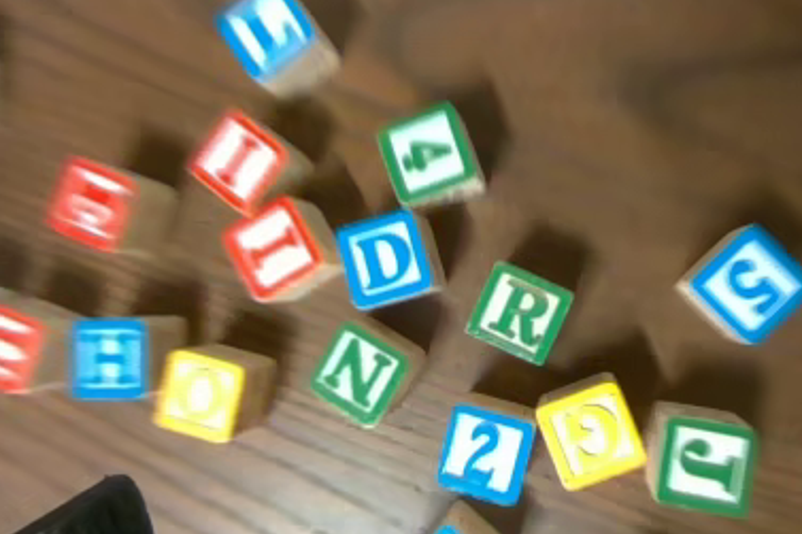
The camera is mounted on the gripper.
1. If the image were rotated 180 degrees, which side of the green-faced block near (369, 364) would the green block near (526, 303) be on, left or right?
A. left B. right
A.
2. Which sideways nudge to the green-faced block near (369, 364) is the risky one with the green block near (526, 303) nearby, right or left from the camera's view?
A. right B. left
A.
